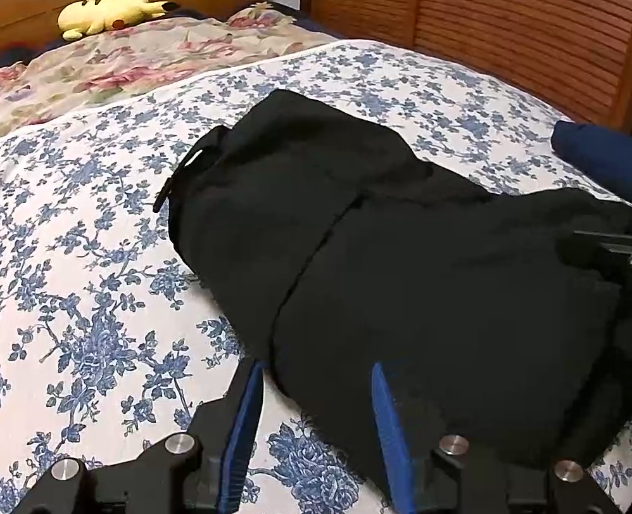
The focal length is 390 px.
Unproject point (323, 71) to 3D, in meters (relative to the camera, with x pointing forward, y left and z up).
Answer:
(0.712, -0.014, 0.365)

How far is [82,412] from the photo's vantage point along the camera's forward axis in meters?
0.196

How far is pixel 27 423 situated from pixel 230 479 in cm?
21.1

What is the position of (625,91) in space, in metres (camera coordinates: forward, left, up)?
(0.552, -0.624, 0.346)

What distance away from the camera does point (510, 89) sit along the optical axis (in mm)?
669

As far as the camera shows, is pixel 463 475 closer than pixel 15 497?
Yes

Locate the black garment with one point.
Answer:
[423,256]

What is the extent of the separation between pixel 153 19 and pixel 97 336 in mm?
1562

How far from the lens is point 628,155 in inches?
15.68

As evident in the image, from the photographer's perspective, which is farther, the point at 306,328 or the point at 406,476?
the point at 306,328

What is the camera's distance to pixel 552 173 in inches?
17.92

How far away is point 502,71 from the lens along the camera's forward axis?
81.7 centimetres

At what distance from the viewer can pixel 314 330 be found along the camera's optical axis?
166 millimetres

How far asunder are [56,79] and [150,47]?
348 mm

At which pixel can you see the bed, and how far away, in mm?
(11, 243), 325 mm

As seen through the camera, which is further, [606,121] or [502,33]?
[502,33]

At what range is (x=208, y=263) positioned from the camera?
0.214 metres

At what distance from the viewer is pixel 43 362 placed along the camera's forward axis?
0.221 m
